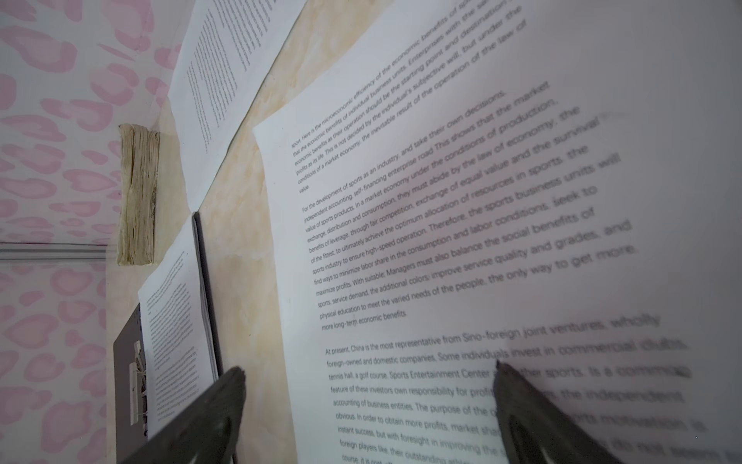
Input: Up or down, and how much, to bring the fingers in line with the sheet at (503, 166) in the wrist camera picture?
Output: Up by 2.5 in
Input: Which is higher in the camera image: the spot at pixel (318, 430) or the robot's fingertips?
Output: The robot's fingertips
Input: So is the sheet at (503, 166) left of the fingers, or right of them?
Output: Right
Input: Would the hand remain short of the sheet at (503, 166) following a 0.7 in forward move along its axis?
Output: Yes
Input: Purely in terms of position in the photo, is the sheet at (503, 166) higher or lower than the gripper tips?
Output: Higher
